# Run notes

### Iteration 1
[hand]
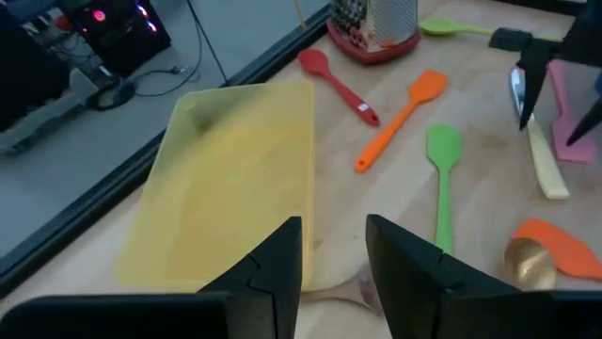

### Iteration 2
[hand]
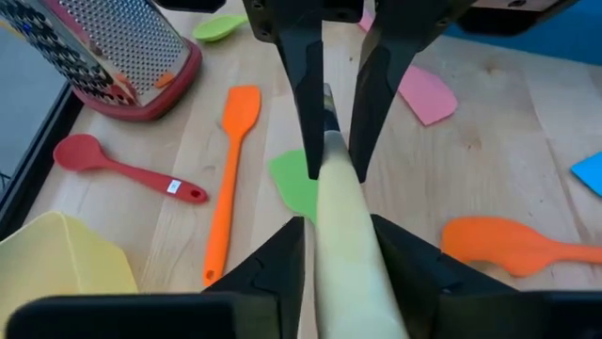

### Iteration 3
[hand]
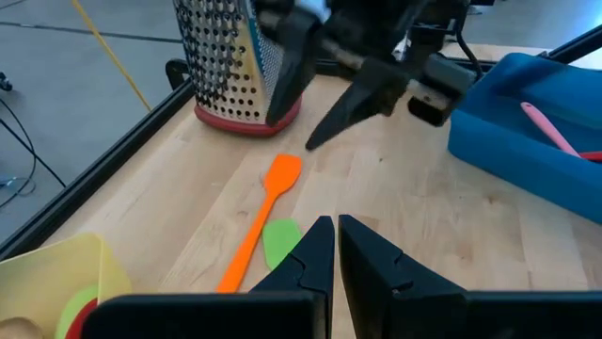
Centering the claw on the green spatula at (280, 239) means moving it 3.5 centimetres left and 12.0 centimetres down.
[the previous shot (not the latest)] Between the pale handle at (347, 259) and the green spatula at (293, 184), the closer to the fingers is the pale handle.
